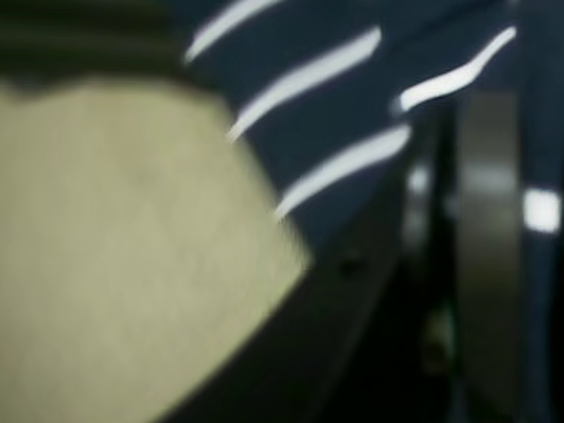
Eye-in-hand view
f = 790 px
How far does the spot at (196, 240) lie from the point of view of this shot (metres)? Return JSON.
Answer:
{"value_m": 1.203}
Going by depth from the camera, is the yellowish floor located at (19, 277) the nearer one relative to the spot at (248, 178)? Return JSON.
Answer:
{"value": false}
Check: the spot at (110, 173) nearer than 2 m to camera? Return JSON.
Answer:
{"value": true}
Give me the depth of the spot at (230, 334). I need it in metres. Return JSON.
Answer:
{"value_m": 1.190}
Find the depth of the spot at (266, 311). I need it in metres. Return JSON.
Answer:
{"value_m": 1.150}
The spot at (107, 189) is how far from the camera (metres)? Return JSON.
Answer:
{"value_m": 1.286}
Does the spot at (241, 292) sit beyond the 0.48 m mark from the camera? Return JSON.
Answer:
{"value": true}
